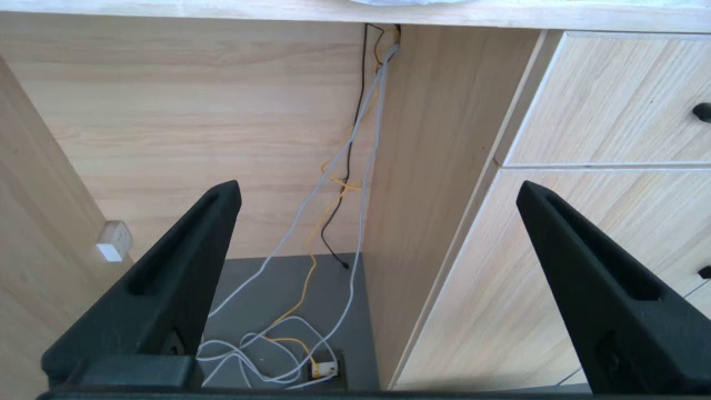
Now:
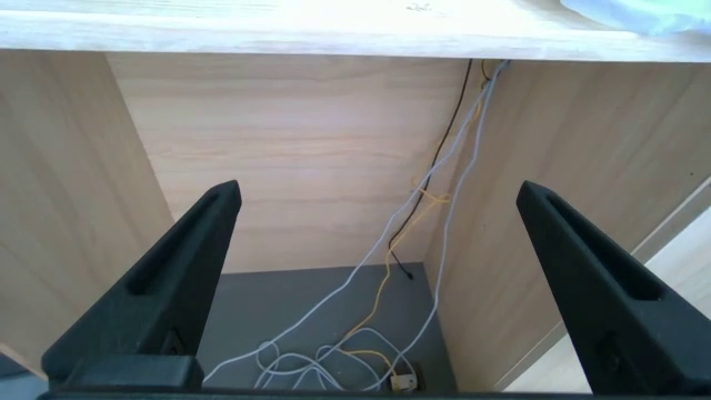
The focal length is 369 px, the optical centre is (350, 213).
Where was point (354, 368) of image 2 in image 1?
[277, 355]
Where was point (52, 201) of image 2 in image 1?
out of view
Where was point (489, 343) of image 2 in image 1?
[392, 331]
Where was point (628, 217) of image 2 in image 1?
[454, 196]
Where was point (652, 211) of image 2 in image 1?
[465, 189]
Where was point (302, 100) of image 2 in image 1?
[202, 86]
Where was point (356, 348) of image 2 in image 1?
[280, 335]
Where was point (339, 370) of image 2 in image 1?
[261, 357]
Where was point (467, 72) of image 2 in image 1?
[363, 58]
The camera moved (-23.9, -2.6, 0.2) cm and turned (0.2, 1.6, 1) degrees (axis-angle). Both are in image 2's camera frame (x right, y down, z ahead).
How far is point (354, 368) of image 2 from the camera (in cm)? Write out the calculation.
Same point in image 1: (277, 355)
Lens distortion: small
With the camera's turn undone = (277, 355) rotated by (-0.2, -1.6, -1) degrees = (269, 359)
Disparity in x = 269 − 354 = -85 px
Pixels from centre = 269 − 350 = -81 px
Depth = (focal length × move right − pixels from centre × move ahead) ÷ disparity = (369 × (-23.9) − (-81) × 0.2) ÷ (-85) = (-8819.1 − (-16.2)) ÷ (-85) = -8802.9 ÷ (-85) = 103.6 cm
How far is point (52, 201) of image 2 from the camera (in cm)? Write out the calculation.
Same point in image 1: out of view, so can't triangulate
Depth by eye ≈ 51.4 cm
